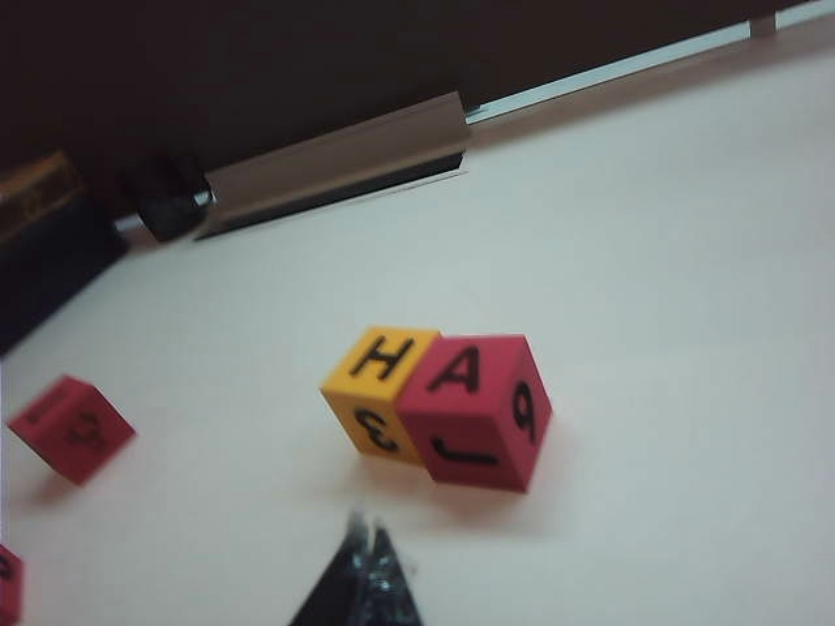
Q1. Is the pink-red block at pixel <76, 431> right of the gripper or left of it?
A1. Left.

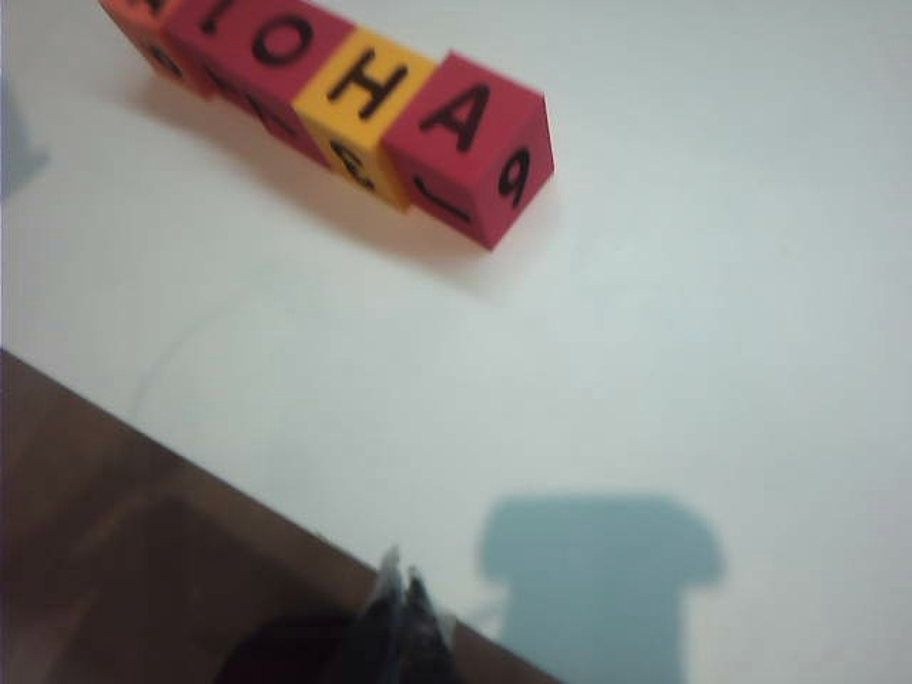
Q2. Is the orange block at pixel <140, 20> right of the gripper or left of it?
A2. Left.

